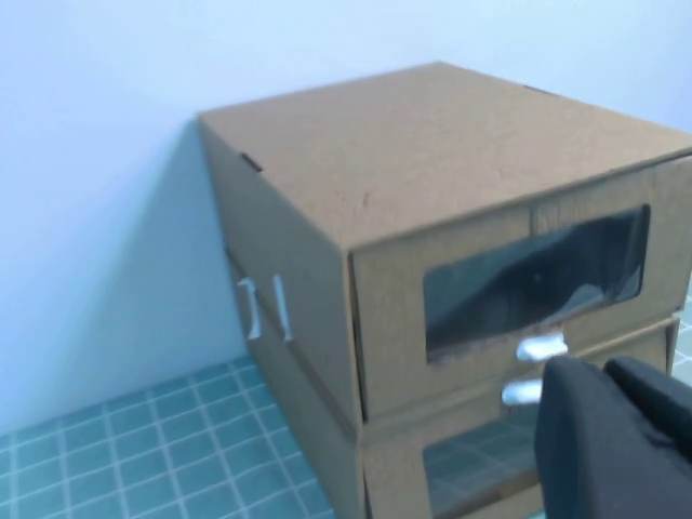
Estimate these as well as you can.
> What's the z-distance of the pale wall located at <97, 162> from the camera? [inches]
25
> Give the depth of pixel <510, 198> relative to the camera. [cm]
40
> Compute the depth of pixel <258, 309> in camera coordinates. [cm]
63
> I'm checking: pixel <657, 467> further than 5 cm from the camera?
yes
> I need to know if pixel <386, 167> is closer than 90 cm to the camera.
yes
